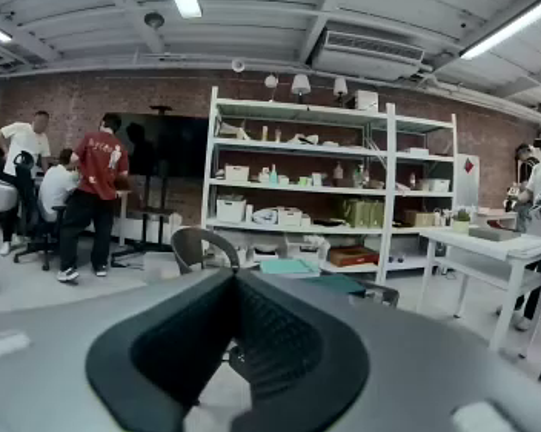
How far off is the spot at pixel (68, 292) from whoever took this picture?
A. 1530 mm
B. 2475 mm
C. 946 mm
A

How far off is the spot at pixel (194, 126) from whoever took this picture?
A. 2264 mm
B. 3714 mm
A

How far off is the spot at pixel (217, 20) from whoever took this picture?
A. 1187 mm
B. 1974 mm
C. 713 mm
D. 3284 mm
B

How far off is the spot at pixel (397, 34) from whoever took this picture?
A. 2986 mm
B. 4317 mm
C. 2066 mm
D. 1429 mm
C

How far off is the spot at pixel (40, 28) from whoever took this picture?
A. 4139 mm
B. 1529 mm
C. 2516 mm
B

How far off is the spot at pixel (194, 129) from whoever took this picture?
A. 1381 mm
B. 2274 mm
B

